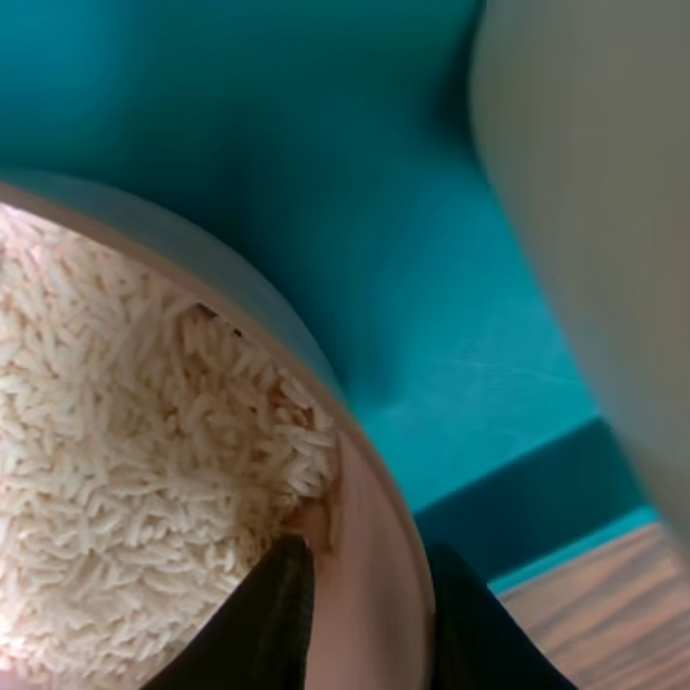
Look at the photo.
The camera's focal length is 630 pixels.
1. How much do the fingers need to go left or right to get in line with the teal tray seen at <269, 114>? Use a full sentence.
Lining my fingers up with the teal tray seen at <269, 114> takes a sideways move of 14 mm to the left.
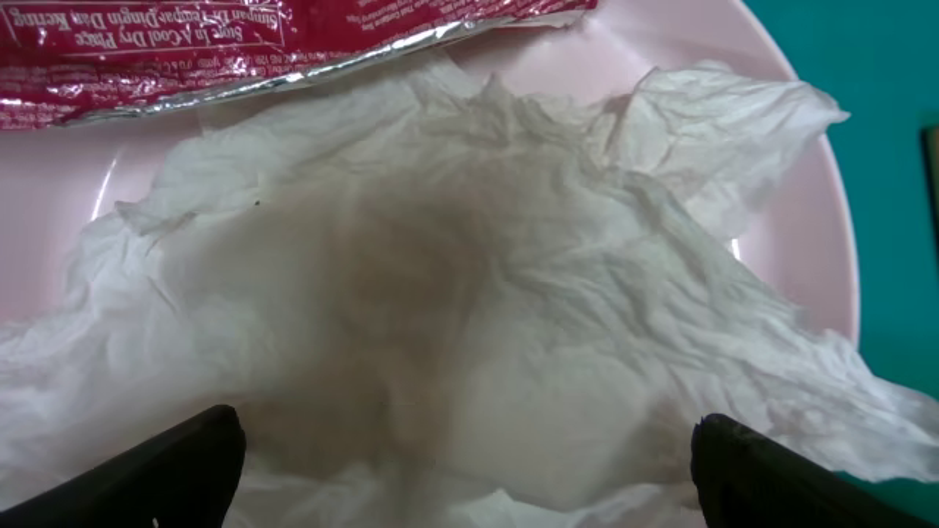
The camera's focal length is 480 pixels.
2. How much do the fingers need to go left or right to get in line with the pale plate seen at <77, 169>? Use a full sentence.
Lining my fingers up with the pale plate seen at <77, 169> takes a sideways move of 87 mm to the left.
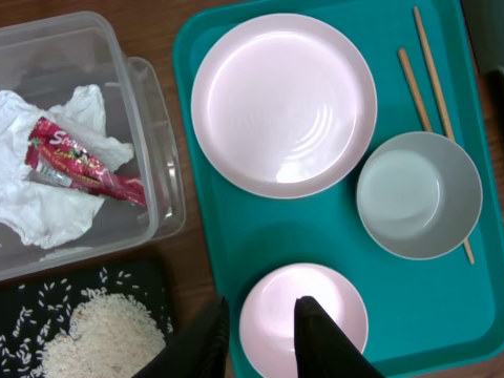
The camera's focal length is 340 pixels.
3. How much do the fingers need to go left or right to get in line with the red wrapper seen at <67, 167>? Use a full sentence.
Lining my fingers up with the red wrapper seen at <67, 167> takes a sideways move of 177 mm to the left.
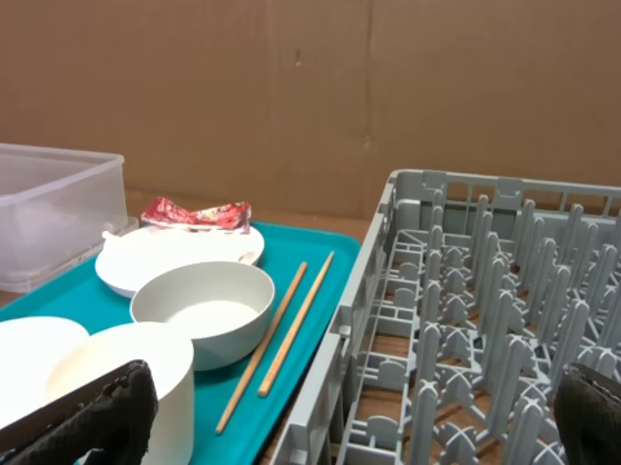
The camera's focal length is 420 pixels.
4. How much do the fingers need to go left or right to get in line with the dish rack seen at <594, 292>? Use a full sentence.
Lining my fingers up with the dish rack seen at <594, 292> takes a sideways move of 234 mm to the right.
